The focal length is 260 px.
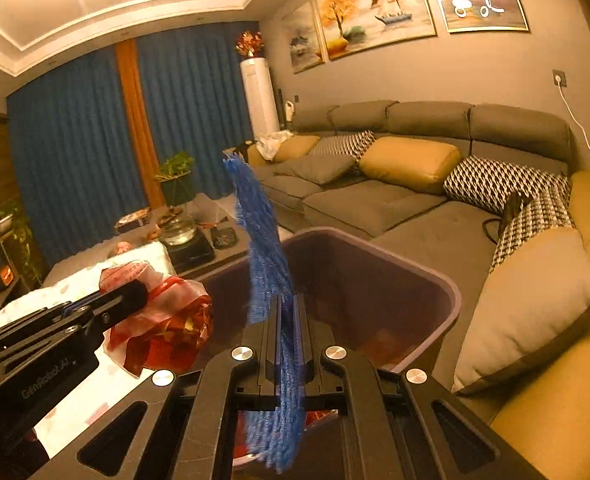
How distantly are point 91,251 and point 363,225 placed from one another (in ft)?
10.178

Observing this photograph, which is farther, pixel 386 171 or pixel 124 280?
pixel 386 171

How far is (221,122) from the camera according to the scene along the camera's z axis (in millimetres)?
3012

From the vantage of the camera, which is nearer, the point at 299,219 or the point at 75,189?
the point at 299,219

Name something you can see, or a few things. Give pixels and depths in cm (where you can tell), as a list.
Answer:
- grey plastic bin (451, 298): 17.2 cm
- blue foam mesh sleeve (265, 239)

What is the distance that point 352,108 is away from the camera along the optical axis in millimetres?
1973

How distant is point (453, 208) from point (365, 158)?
0.755 meters

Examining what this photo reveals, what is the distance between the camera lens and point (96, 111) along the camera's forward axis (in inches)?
82.85

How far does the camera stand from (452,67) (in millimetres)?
1199

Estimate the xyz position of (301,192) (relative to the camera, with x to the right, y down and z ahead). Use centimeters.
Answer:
(4.2, -30.1, 162.8)

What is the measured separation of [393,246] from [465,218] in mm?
411

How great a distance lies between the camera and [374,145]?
5.380 feet

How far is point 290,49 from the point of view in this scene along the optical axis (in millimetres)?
2485

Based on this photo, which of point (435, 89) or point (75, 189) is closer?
point (435, 89)

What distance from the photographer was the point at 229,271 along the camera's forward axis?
0.313 meters

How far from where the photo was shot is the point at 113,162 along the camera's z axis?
8.000 ft

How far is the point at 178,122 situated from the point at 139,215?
173.5cm

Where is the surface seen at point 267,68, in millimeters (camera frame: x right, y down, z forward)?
(-333, -2201, 2780)
